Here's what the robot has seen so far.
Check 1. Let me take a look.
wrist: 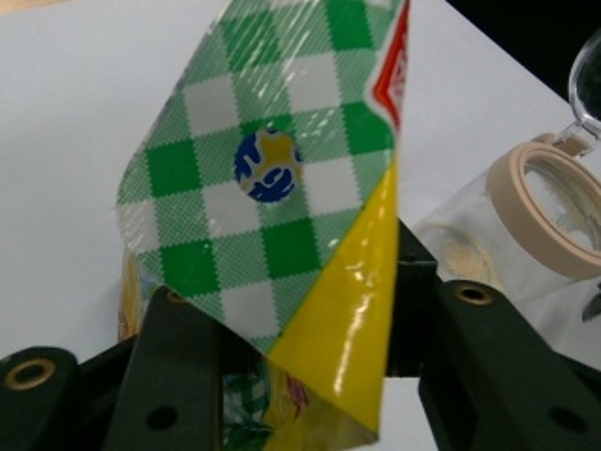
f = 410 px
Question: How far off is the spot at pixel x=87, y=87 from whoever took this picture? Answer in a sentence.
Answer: Measured from the camera, the spot at pixel x=87, y=87 is 9.9in away.

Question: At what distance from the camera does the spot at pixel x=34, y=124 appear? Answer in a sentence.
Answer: The depth of the spot at pixel x=34, y=124 is 8.7in.

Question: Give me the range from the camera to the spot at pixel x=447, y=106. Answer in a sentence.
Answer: The distance between the lens and the spot at pixel x=447, y=106 is 16.2in.

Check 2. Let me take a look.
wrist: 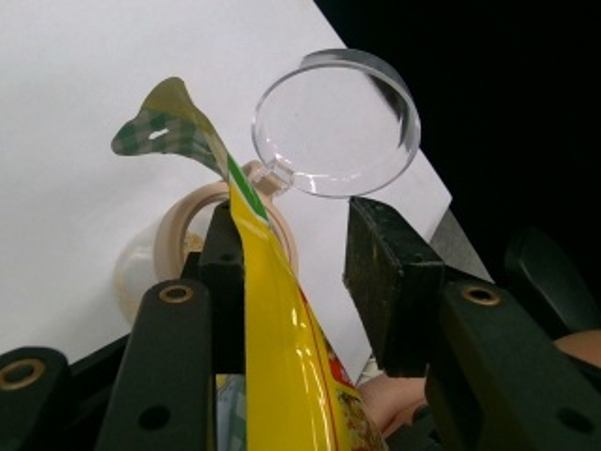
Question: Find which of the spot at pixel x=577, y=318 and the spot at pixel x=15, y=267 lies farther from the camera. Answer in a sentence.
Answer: Between the spot at pixel x=577, y=318 and the spot at pixel x=15, y=267, the more distant from the lens is the spot at pixel x=577, y=318.

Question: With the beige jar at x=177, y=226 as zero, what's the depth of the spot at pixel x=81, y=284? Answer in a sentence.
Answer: Depth-wise, the spot at pixel x=81, y=284 exceeds the beige jar at x=177, y=226 by 1.8in.

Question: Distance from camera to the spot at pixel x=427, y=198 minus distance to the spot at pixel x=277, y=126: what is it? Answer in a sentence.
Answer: The depth of the spot at pixel x=427, y=198 minus the depth of the spot at pixel x=277, y=126 comes out to 11.7in.

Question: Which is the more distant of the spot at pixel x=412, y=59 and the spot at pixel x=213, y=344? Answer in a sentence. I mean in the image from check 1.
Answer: Between the spot at pixel x=412, y=59 and the spot at pixel x=213, y=344, the one lying at greater depth is the spot at pixel x=412, y=59.

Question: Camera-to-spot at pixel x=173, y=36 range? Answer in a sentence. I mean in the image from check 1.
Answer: Looking through the camera, the spot at pixel x=173, y=36 is about 12.0in away.

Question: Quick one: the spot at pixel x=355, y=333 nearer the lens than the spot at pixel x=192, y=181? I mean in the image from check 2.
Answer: no

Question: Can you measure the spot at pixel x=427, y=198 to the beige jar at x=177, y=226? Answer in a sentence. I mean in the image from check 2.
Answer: A straight line from the spot at pixel x=427, y=198 to the beige jar at x=177, y=226 would be 14.8in long.

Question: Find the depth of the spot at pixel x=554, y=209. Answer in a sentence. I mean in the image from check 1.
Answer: The spot at pixel x=554, y=209 sits 10.6in from the camera.

